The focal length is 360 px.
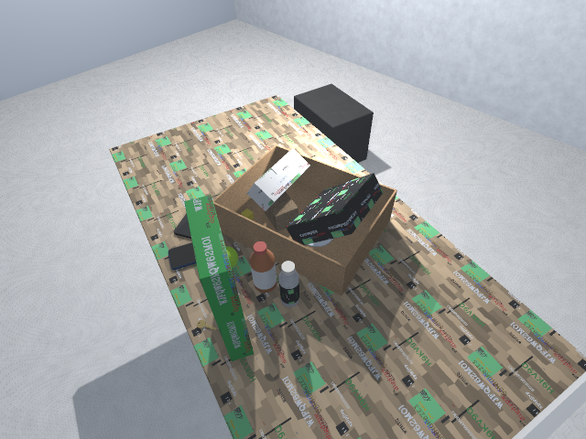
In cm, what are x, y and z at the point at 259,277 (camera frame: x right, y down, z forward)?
(-7.9, 13.8, 86.2)

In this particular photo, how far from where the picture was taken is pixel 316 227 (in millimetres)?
876

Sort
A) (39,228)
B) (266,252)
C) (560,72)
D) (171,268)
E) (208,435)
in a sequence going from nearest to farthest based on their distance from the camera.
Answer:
(266,252) → (171,268) → (208,435) → (39,228) → (560,72)

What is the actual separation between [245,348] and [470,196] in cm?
182.7

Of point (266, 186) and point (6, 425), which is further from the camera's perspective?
point (6, 425)

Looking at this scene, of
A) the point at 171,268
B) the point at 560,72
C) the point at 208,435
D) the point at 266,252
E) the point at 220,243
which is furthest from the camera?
the point at 560,72

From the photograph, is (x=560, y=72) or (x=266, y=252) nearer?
(x=266, y=252)

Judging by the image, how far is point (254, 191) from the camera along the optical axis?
3.216 feet

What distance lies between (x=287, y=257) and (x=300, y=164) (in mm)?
287

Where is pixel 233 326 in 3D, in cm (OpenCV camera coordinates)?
(-11.3, 20.5, 69.2)

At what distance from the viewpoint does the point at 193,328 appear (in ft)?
2.788

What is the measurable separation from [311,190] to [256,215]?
0.649ft

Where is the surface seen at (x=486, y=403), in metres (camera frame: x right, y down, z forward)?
(0.386, 0.368, 0.723)

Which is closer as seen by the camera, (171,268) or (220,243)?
(220,243)

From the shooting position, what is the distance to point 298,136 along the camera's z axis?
1.365m

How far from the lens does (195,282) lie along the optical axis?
938 millimetres

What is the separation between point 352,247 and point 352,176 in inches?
7.97

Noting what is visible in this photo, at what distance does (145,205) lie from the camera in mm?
1136

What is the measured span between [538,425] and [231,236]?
78.0 cm

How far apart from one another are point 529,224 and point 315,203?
1573mm

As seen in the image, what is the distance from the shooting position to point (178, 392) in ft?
4.705

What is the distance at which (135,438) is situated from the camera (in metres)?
1.330

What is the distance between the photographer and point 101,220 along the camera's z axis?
2085mm
